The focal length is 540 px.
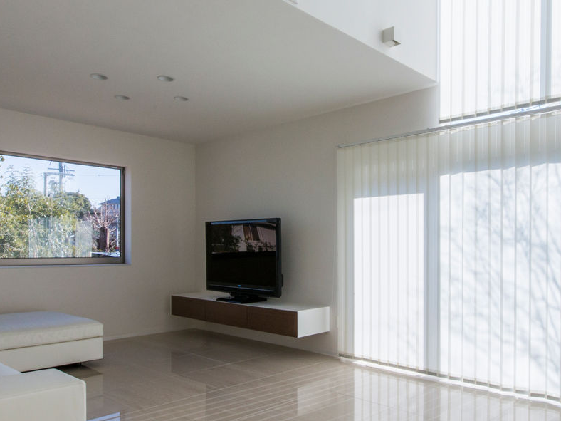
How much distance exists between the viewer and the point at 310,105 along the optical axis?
5352mm

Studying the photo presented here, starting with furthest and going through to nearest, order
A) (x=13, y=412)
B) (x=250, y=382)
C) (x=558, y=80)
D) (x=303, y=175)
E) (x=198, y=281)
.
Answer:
(x=198, y=281) → (x=303, y=175) → (x=250, y=382) → (x=558, y=80) → (x=13, y=412)

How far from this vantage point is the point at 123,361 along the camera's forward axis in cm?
538

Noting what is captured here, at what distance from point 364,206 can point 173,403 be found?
8.05ft

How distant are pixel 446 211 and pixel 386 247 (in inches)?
29.0

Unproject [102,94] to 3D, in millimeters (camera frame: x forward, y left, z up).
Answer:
(5044, 1639, 1085)

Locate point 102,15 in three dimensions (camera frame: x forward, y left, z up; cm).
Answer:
(330, 109, 120)

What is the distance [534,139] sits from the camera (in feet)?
12.9

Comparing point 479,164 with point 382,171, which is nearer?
point 479,164

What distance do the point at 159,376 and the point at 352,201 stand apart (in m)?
2.38

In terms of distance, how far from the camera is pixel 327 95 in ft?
16.4

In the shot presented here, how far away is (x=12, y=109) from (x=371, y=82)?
3.73 m

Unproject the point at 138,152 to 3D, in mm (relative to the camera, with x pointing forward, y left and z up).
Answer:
(6818, 1763, 733)

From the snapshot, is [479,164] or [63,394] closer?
[63,394]

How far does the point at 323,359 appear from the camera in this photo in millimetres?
5492

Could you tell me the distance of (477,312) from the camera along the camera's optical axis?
4.29m

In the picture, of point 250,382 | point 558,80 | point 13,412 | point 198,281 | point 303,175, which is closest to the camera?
point 13,412

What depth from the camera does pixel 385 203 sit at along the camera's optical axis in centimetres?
503

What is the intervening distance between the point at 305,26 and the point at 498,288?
2456 mm

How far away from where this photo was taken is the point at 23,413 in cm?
257

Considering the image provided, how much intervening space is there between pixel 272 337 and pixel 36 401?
387 centimetres

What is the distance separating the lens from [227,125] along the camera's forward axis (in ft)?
20.7

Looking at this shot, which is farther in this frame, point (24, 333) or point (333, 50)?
point (24, 333)
